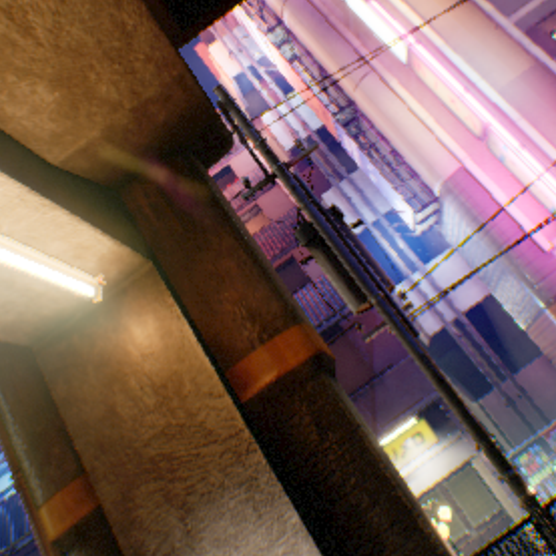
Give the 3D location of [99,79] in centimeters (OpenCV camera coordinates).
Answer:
(-141, -157, 480)

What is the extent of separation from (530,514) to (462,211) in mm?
12520

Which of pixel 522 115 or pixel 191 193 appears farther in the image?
pixel 522 115

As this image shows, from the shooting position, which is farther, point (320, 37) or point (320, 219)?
point (320, 37)

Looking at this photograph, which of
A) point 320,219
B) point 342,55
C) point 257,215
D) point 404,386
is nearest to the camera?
point 320,219

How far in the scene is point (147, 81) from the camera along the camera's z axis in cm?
514

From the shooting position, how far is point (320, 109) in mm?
23591

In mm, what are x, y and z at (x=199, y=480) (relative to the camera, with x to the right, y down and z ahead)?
(-712, 1740, 6057)

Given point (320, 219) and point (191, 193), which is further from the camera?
point (320, 219)

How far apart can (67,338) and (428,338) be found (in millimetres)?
19476

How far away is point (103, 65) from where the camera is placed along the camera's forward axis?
4.69 metres

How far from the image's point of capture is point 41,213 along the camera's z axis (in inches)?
189

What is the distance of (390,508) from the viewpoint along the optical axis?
20.0 ft

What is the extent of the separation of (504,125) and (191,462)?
1692 centimetres

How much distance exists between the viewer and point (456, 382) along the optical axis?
27.2m

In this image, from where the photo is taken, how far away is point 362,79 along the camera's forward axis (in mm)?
21127

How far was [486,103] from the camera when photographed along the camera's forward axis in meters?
20.0

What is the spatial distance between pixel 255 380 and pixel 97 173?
2.56 m

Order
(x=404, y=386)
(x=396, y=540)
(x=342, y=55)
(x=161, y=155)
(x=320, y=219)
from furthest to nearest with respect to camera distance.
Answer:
1. (x=342, y=55)
2. (x=404, y=386)
3. (x=320, y=219)
4. (x=161, y=155)
5. (x=396, y=540)

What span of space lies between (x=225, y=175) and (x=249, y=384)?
2269 cm

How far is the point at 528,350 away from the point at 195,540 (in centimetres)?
2117

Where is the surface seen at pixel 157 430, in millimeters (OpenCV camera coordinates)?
(-1131, 1363, 6226)

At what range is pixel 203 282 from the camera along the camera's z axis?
6.78m
